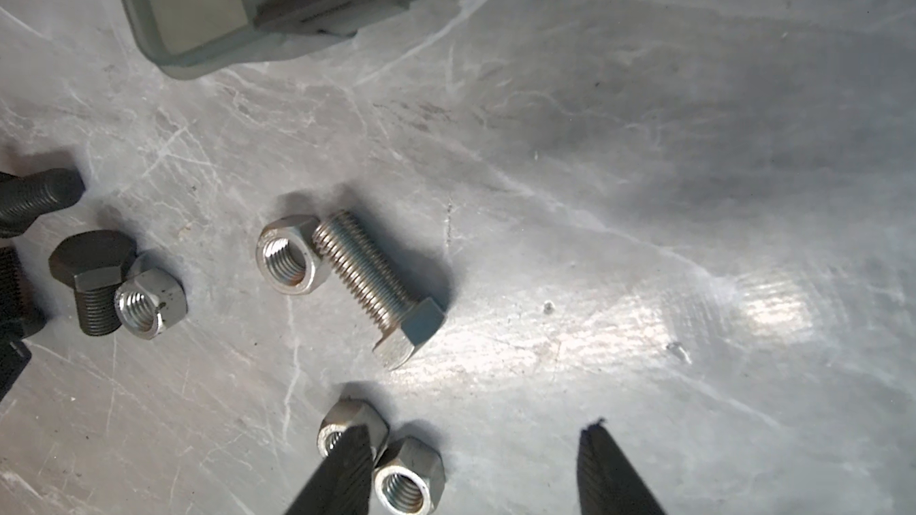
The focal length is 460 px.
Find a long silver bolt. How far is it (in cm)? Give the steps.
Location: (409, 317)
Opposite edges: (314, 232), (421, 346)
Span in the image = √((421 − 314)² + (346 − 232)²) = 156 px
Actual span ≈ 4.9 cm
Distance = focal length × actual span / span in the image = 460 × 4.9 / 156 = 14.4 cm
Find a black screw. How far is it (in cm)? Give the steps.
Location: (91, 258)
Opposite edges: (78, 319), (98, 230)
Span in the image = √((98 − 78)² + (319 − 230)²) = 91 px
Actual span ≈ 3.6 cm
Distance = focal length × actual span / span in the image = 460 × 3.6 / 91 = 18.2 cm
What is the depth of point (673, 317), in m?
0.139
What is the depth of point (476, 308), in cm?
15.7
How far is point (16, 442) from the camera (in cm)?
25.8
